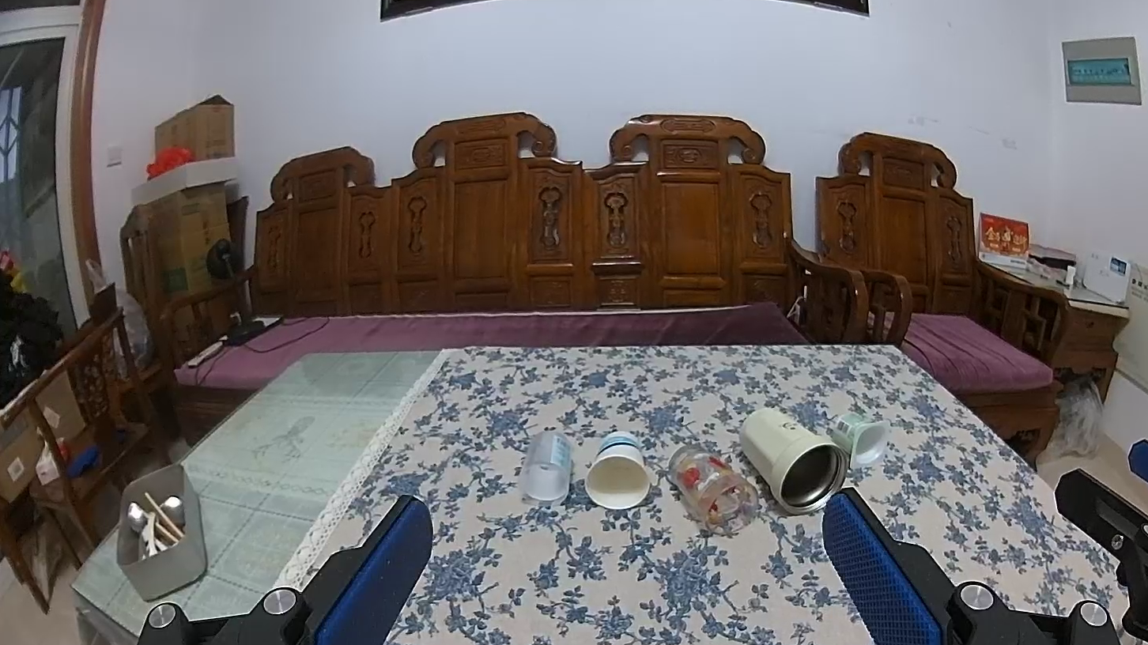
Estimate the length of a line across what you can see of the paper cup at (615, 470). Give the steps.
Real size ~ 7.1 cm
Opposite edges: (594, 460), (650, 488)
Size in the image = sqrt((650 - 594)**2 + (488 - 460)**2) = 63 px
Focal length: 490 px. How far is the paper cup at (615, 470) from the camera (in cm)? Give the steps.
Depth = focal length * real size / size in the image = 490 * 7.1 / 63 = 55.2 cm
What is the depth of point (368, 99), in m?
1.466
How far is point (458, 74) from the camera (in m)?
1.447
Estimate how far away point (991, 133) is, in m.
1.428
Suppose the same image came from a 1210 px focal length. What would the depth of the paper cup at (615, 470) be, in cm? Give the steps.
Depth = focal length * real size / size in the image = 1210 * 7.1 / 63 = 136.4 cm
